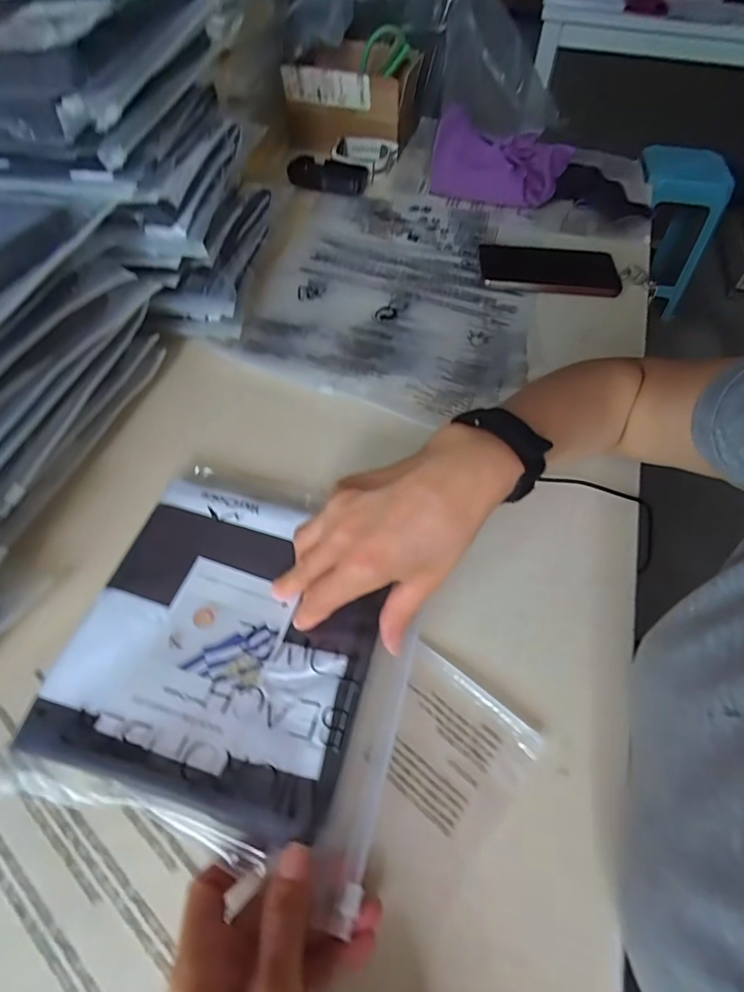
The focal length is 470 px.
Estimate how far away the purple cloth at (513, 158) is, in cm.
68.0
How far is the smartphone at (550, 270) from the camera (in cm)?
55.5
